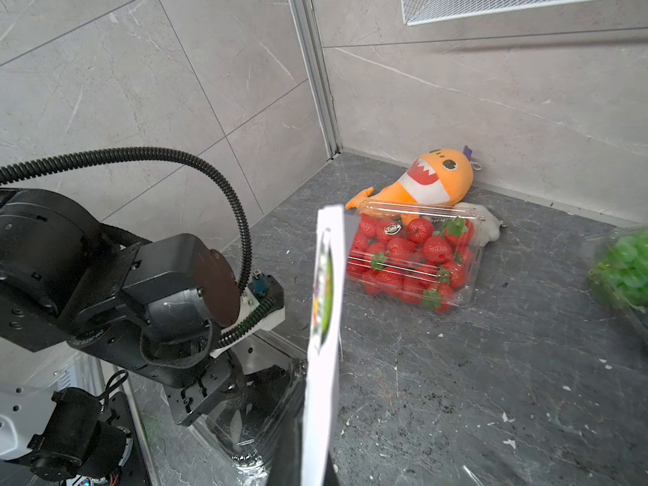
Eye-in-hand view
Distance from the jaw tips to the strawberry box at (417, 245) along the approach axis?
About 36.0 centimeters
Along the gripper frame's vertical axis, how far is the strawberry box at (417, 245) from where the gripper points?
9.2 centimeters down
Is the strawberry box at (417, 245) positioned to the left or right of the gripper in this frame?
Right
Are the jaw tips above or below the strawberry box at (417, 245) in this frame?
Below
